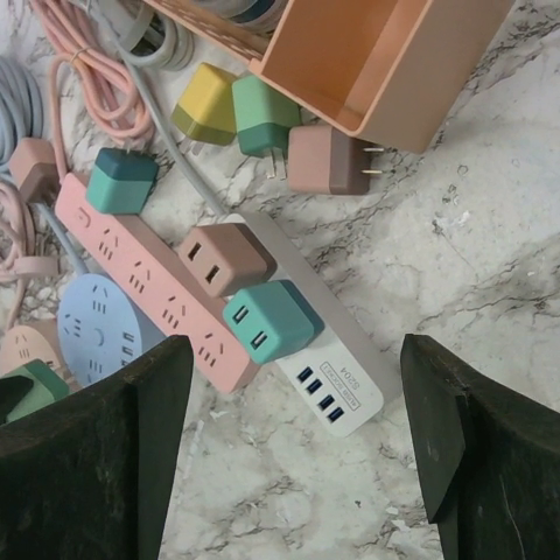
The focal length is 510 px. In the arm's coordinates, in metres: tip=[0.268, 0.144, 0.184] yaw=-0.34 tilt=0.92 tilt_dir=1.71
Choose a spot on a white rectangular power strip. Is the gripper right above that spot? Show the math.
White rectangular power strip: at (336, 379)
Where the gripper would land: (458, 290)
Error right in the image ≈ -0.066 m
Error up in the image ≈ -0.055 m
Image right, in the arm's axes = (cos(yaw), sin(yaw)) = (cos(-0.34), sin(-0.34)) = (0.943, -0.333)
Image up, in the arm's axes = (-sin(yaw), cos(yaw)) = (0.333, 0.943)
Move = error right · image right + error up · image up = -0.066 · (0.943, -0.333) + (-0.055) · (0.333, 0.943) = (-0.081, -0.030) m
Target = tip + move = (0.268, 0.144) + (-0.081, -0.030) = (0.187, 0.114) m
Length of the move = √((-0.081)² + (-0.030)²) = 0.086 m
Lined up (within 0.02 m)? 0.086 ≥ 0.02, so no
